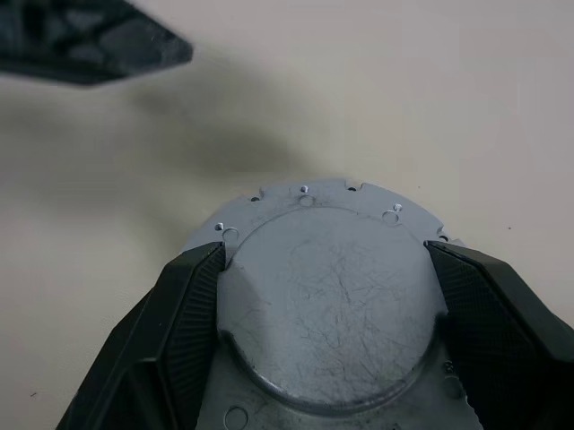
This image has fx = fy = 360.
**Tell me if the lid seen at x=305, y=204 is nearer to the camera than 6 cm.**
No

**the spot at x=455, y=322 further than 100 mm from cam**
No

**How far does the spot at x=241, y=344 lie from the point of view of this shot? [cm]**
8 cm

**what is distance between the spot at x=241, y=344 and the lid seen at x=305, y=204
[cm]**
5 cm

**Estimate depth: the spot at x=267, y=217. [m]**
0.11 m

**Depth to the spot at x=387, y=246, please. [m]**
0.10 m

